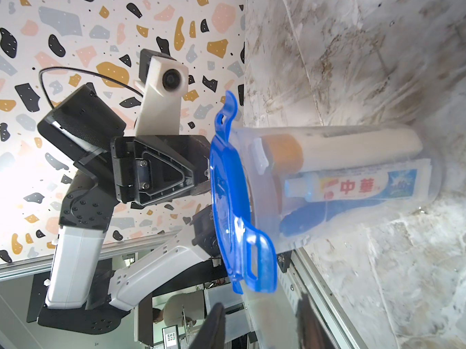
> Give the along-axis distance from the fingertip plane to the white tube near column 351, row 186. Tell me briefly.
70 millimeters ahead.
> gripper to the white tube near column 351, row 186: go left or go right? Tell me briefly.
Right, no doubt.
> How far above or below the gripper's pointing line does the white tube near column 351, row 186 sit in the in-hand camera? Tell me briefly.
Just 20 millimeters up.
